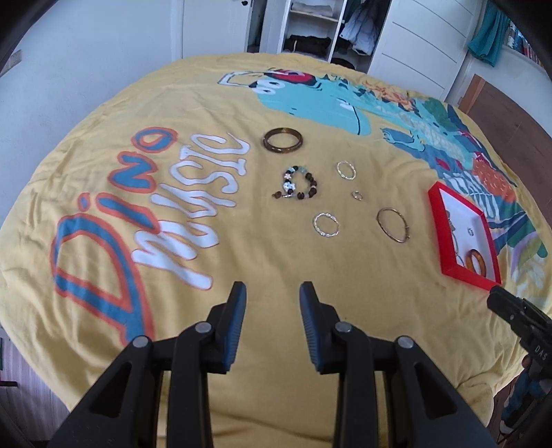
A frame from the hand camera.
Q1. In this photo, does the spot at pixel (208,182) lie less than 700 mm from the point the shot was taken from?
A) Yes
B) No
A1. A

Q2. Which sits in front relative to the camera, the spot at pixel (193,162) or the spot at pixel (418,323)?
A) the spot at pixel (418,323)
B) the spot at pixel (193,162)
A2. A

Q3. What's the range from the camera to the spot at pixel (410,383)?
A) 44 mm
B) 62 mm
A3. A

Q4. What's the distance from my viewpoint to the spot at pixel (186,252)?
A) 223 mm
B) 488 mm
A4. A

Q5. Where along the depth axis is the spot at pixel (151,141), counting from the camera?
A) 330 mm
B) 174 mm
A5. A

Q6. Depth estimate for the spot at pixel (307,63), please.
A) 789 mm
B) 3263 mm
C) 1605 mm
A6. A

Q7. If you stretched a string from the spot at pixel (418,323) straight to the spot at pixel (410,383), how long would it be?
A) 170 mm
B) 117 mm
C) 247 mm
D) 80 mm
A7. C

